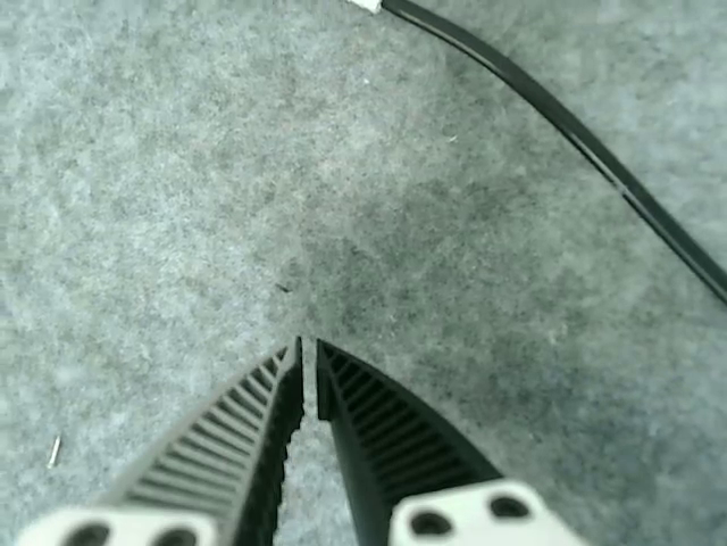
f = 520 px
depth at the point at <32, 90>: 5.8 inches
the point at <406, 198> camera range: 4.9 inches
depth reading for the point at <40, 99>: 5.7 inches
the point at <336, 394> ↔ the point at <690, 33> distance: 4.1 inches
